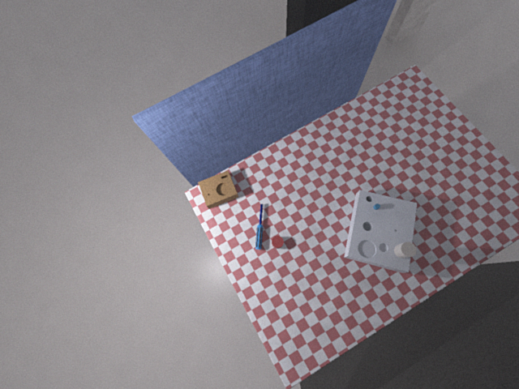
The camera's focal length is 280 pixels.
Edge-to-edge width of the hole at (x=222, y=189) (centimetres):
4.5
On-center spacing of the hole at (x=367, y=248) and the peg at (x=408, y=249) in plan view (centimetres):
9.8
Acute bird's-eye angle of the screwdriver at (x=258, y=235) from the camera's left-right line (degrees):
86
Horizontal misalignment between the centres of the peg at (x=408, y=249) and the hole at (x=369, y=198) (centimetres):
17.6
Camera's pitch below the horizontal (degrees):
72
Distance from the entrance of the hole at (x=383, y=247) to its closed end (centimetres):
0.8
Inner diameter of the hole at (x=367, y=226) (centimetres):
2.9
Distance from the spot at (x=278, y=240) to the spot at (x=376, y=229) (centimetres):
29.6
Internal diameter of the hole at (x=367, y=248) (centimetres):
5.3
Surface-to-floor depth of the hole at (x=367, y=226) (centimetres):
2.8
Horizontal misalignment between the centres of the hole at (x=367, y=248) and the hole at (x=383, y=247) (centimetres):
4.8
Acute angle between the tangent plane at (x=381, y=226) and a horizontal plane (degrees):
0
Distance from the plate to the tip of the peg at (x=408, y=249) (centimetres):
4.8
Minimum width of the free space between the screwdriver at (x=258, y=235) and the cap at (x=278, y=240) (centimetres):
3.0
